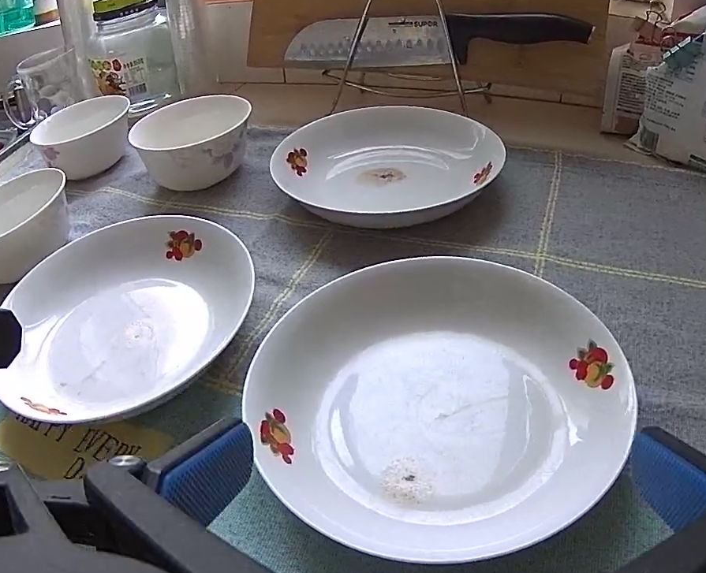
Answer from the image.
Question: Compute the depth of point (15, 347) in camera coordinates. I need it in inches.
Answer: 6in

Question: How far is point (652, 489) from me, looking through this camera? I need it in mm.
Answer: 108mm

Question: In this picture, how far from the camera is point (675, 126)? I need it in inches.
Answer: 17in

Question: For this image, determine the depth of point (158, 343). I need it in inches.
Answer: 13in

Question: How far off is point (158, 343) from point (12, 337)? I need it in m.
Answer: 0.18m

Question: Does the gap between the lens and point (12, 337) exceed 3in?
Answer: yes

